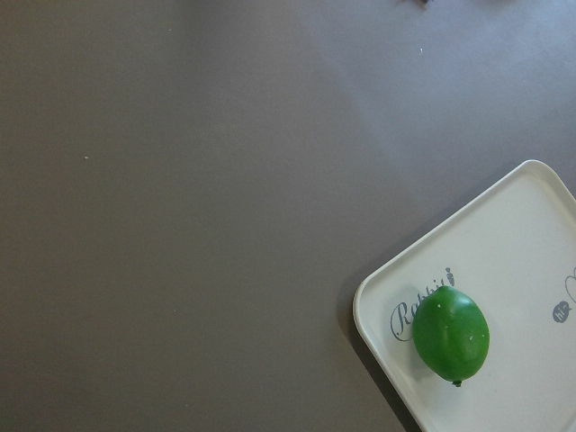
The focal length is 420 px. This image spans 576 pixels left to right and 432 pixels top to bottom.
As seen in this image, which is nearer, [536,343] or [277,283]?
[277,283]

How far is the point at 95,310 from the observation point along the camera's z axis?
0.28 metres

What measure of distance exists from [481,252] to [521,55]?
29.5cm

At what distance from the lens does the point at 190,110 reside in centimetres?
34.8

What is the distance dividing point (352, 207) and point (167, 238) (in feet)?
0.52

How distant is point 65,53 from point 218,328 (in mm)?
245

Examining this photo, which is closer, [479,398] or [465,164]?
[479,398]

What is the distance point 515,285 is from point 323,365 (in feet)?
0.70

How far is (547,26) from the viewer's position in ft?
1.89

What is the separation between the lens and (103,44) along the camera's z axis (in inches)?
13.44

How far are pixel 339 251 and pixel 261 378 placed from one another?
0.12 meters

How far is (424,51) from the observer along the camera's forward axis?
47.0cm

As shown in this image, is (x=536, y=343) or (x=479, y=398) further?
(x=536, y=343)

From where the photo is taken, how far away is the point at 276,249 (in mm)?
333

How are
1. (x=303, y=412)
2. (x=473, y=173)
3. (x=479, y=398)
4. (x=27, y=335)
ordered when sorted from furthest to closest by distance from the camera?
(x=473, y=173) → (x=479, y=398) → (x=303, y=412) → (x=27, y=335)

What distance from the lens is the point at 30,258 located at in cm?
27.3

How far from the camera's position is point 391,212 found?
382mm

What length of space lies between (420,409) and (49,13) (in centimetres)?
43.2

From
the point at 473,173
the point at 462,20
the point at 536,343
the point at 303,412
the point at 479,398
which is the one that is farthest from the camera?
the point at 462,20

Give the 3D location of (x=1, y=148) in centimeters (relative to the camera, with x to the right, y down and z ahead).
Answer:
(-19.9, -4.8, 28.9)

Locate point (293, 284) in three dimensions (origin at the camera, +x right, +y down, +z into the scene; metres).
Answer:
(0.004, 0.052, 0.328)

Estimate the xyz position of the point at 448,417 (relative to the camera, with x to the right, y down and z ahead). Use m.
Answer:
(0.128, 0.159, 0.335)

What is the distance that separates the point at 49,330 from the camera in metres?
0.26
